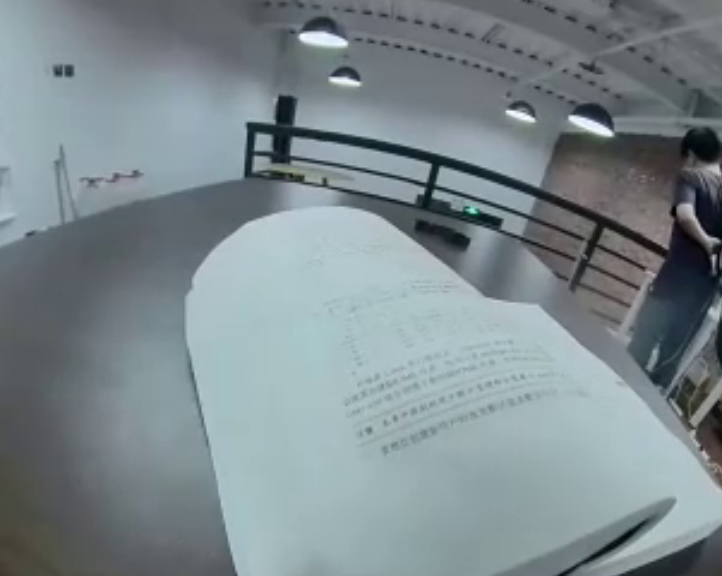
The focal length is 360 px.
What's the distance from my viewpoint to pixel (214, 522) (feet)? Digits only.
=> 0.4
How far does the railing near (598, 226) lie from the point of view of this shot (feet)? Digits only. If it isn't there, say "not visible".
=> 9.6
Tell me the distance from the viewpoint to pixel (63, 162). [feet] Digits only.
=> 7.6
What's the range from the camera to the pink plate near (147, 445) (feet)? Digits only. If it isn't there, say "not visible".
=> not visible
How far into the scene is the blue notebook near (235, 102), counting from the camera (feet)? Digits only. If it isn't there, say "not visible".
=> not visible
